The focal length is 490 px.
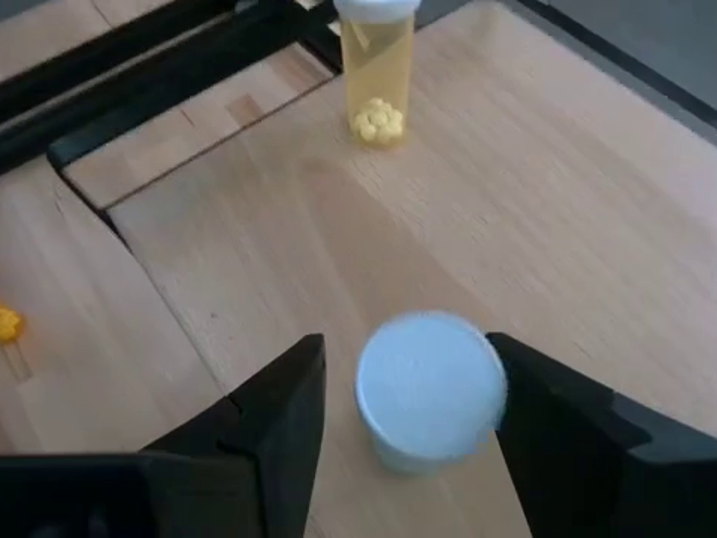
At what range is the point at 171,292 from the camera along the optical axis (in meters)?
0.16

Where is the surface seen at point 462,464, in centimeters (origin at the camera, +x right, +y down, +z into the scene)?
(2.9, 5.4, 13.4)

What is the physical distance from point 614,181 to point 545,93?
49 millimetres

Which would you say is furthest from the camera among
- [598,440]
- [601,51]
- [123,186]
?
[601,51]

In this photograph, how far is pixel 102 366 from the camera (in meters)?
0.31

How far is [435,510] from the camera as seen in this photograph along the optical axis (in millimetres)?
129

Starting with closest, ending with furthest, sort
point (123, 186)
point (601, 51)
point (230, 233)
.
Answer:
1. point (230, 233)
2. point (123, 186)
3. point (601, 51)

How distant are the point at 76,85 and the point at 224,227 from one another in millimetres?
342

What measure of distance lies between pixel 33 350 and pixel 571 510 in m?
0.34

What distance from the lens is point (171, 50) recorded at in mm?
423

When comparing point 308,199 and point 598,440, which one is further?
point 308,199

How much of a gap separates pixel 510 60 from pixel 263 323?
0.501 ft

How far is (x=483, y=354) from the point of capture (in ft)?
0.28

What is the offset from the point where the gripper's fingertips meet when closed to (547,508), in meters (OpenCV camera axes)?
(0.018, 0.020, -0.031)

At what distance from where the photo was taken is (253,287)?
0.16 m

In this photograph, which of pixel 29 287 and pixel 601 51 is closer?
pixel 29 287

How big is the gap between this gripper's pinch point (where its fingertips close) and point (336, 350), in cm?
4.7

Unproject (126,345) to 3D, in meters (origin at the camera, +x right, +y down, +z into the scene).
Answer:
(-0.149, 0.049, 0.313)

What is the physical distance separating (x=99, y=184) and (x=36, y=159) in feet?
0.21

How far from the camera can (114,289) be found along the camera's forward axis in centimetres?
33.3

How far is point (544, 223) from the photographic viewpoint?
0.17 m

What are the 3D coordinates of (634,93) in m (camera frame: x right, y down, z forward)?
(0.114, -0.072, 0.196)

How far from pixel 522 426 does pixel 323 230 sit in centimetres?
10.4

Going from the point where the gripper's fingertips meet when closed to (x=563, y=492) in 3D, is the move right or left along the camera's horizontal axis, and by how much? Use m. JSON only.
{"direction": "right", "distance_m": 0.018}

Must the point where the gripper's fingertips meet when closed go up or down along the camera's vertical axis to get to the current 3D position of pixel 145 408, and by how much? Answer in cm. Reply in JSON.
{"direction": "down", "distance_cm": 6.6}

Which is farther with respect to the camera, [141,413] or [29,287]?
[29,287]

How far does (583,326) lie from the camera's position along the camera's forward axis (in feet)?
0.49
